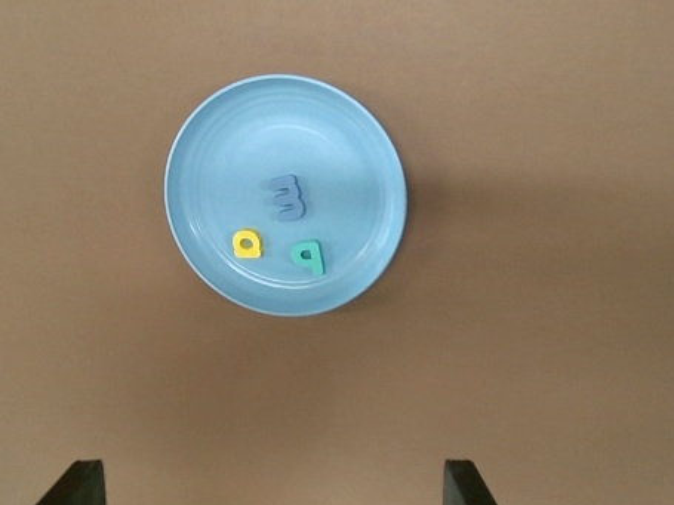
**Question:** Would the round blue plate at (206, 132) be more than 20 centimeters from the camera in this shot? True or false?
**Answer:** true

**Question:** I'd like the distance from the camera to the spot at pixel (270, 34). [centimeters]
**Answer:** 44.7 centimeters

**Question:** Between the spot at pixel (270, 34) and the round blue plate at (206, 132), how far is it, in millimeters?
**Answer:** 92 millimeters

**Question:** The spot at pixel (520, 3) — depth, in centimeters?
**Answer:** 42.5 centimeters

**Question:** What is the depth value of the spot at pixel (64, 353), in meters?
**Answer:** 0.552 meters

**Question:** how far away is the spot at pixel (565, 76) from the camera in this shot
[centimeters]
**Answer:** 43.7 centimeters

